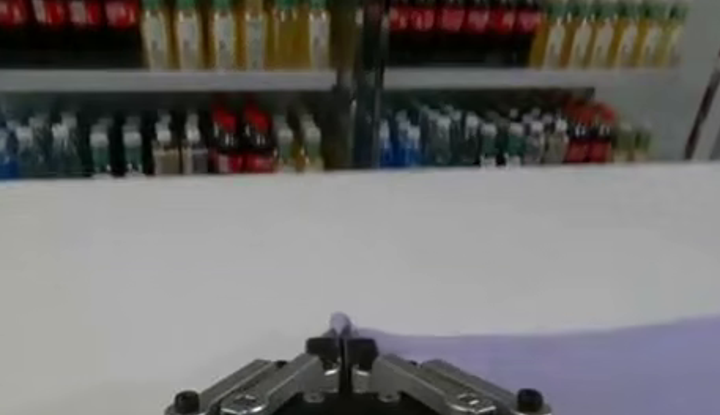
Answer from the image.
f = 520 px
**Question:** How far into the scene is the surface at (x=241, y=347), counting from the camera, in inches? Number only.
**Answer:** 10.0

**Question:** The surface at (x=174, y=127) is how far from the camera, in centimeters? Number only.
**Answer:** 127.1

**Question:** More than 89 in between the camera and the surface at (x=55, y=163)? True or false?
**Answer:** False

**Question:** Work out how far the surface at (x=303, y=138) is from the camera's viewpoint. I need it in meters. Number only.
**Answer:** 1.302

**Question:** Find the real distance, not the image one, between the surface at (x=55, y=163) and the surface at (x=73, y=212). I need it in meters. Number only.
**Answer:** 0.908

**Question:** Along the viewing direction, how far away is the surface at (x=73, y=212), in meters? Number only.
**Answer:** 0.355

